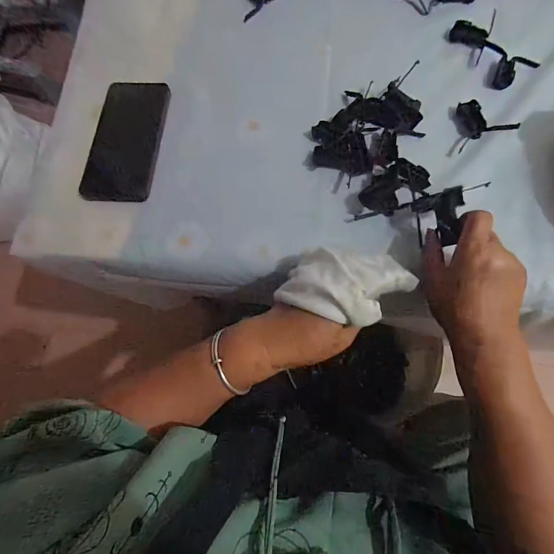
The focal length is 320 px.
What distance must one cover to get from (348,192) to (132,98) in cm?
28.9

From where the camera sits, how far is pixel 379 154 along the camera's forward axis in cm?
38.0

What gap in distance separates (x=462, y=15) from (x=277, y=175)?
0.340m

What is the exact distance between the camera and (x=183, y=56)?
449 millimetres

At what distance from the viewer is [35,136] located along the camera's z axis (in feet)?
2.944

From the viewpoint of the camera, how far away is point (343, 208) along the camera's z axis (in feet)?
1.204

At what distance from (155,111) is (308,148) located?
0.630 feet

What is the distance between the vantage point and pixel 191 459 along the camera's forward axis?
22.9 centimetres

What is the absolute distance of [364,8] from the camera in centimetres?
45.8

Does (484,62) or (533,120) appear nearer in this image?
(533,120)

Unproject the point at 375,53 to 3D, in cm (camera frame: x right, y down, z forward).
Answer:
(12.6, -28.6, 43.5)

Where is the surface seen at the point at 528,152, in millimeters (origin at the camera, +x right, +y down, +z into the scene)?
(286, -141, 374)

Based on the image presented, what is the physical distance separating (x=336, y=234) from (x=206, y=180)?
6.40 inches

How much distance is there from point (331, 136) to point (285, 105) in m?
0.076

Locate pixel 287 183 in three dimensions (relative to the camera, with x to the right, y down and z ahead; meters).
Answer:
(0.012, -0.108, 0.386)

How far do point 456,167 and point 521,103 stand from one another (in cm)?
12.5

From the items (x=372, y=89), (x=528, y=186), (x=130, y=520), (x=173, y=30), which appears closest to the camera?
(x=130, y=520)

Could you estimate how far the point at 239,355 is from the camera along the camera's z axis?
27.2cm

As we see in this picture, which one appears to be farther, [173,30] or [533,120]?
[173,30]

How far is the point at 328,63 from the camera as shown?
43.2cm

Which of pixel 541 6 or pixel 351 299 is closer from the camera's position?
pixel 351 299

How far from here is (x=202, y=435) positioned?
0.256m

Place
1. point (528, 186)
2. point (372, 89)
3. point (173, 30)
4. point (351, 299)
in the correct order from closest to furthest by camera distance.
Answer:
point (351, 299)
point (528, 186)
point (372, 89)
point (173, 30)
